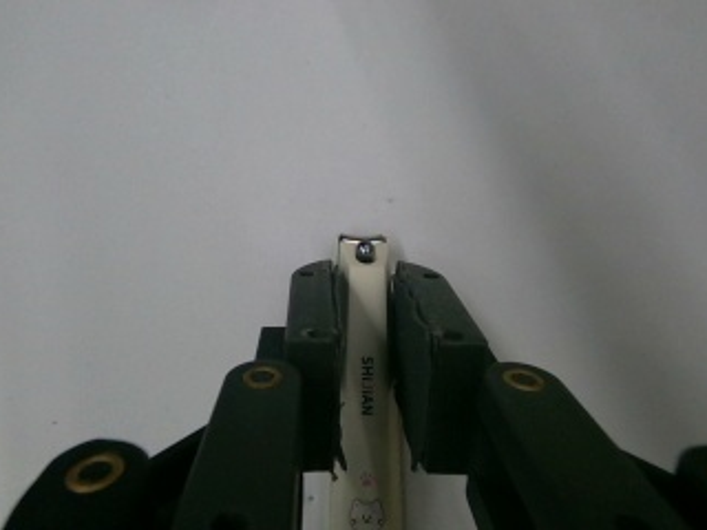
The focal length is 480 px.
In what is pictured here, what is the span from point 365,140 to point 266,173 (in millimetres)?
29

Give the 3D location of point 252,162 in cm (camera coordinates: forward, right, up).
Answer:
(13.3, -2.8, 2.9)

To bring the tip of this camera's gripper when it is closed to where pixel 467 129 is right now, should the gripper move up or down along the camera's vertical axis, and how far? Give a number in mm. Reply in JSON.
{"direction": "up", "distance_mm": 43}

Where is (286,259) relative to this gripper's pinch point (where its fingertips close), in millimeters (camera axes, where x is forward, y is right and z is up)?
(10, -17, 8)

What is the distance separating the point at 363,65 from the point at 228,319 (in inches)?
3.27

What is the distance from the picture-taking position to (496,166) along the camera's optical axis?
0.13 meters

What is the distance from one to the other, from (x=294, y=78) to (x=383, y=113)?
2.9 cm

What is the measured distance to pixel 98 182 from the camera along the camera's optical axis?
13.4 centimetres

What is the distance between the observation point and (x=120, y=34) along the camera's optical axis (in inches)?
5.95

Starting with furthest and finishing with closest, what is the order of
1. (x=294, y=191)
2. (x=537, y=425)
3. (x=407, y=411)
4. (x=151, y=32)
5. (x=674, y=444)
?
(x=151, y=32), (x=294, y=191), (x=674, y=444), (x=407, y=411), (x=537, y=425)

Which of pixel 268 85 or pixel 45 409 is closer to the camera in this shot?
pixel 45 409

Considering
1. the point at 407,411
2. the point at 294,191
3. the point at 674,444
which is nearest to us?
the point at 407,411

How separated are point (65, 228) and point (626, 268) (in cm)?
14.7

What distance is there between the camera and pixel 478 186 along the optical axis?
0.13 m

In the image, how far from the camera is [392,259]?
0.370 feet

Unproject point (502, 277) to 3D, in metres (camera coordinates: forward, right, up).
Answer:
(0.119, 0.036, -0.003)

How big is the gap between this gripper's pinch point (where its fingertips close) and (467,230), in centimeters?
3.4

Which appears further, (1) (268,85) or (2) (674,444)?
(1) (268,85)

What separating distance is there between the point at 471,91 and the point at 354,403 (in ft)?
0.31

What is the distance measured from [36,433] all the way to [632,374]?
0.14 metres

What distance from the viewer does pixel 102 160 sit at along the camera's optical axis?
0.447 ft

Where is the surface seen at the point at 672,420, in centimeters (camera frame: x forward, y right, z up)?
(10.7, 6.7, -3.3)

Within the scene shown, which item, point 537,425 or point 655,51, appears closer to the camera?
point 537,425

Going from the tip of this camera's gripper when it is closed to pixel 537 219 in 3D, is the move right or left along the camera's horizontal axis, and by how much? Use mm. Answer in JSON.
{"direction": "right", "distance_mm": 46}

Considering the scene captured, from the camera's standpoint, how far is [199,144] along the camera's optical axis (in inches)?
5.35

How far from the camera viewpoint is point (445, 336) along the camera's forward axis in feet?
0.24

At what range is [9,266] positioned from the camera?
0.13 m
